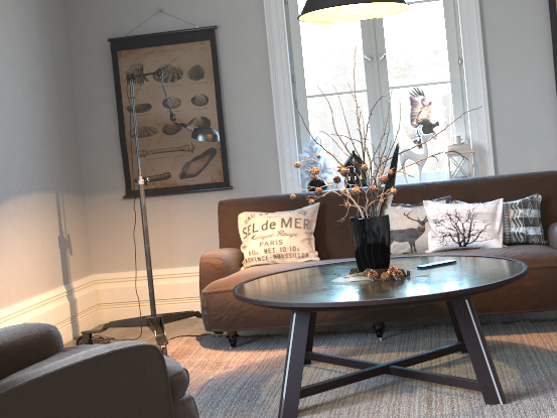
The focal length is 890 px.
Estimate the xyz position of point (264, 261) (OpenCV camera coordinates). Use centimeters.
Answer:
(-8, 31, 533)

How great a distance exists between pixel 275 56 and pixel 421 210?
1622 mm

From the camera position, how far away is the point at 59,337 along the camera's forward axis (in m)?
3.19

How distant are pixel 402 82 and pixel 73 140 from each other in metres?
2.33

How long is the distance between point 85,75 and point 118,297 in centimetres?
160

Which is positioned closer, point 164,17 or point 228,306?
point 228,306

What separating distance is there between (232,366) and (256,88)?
2.24 metres

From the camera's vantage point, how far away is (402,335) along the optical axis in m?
4.97

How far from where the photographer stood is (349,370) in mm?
4317

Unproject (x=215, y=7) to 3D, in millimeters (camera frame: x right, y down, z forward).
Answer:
(-441, -1400, 6155)

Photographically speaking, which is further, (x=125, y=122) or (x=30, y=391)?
(x=125, y=122)

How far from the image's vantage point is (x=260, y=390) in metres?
4.05

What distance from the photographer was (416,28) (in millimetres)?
5986

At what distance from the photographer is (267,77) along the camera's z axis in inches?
241

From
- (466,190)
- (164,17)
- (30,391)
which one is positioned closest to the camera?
(30,391)

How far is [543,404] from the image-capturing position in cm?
347

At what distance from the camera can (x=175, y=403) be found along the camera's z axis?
2.74m

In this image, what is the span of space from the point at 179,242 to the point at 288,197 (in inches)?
43.3

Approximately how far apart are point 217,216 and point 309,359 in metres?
2.04

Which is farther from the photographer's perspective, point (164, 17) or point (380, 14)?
point (164, 17)

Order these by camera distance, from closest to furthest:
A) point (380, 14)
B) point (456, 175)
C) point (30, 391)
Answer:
1. point (30, 391)
2. point (380, 14)
3. point (456, 175)

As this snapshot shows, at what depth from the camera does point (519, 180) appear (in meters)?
5.33

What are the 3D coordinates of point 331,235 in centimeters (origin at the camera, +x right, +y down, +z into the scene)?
(33, 16, 548)
